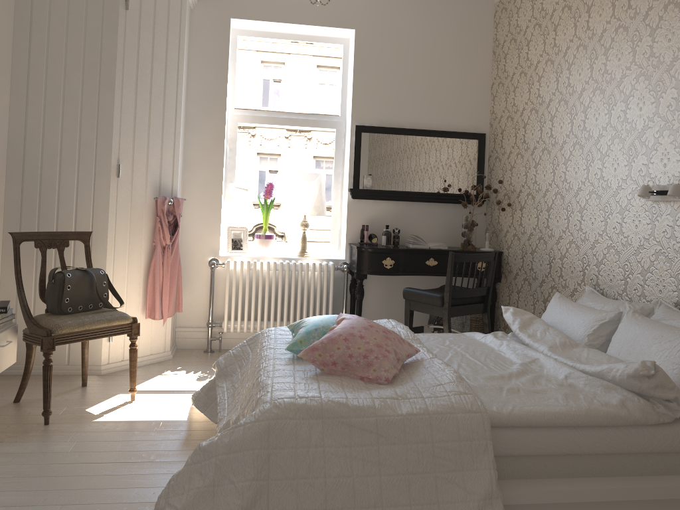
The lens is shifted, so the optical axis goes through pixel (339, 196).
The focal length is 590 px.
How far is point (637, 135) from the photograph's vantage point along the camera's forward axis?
2.87 meters

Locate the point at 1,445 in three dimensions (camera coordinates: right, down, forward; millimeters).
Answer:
(-1473, 1088, 2552)

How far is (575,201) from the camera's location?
11.2ft

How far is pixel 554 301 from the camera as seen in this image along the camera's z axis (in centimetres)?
303

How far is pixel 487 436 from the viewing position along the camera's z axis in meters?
1.75

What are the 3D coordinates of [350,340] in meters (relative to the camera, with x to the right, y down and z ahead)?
(0.04, 0.52, 2.12)

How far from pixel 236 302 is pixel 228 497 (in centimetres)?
284

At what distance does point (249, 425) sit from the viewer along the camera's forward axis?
172cm

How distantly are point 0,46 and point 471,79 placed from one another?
129 inches

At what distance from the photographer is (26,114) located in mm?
3580

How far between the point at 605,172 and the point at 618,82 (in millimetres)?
471

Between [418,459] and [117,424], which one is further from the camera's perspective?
[117,424]

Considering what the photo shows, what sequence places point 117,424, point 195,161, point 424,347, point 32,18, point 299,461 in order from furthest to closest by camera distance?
point 195,161
point 32,18
point 117,424
point 424,347
point 299,461

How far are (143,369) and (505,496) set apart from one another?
8.79ft

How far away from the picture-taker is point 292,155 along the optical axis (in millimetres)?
4715

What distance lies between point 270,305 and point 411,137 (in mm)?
1691

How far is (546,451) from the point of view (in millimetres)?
1874

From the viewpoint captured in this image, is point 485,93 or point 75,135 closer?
point 75,135

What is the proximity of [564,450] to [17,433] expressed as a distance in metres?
2.35

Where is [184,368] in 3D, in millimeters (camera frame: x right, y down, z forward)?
(-1011, 1127, 3820)

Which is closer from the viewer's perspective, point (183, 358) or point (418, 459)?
point (418, 459)

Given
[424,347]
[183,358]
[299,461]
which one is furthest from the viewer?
[183,358]

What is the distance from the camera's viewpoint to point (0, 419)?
9.33ft
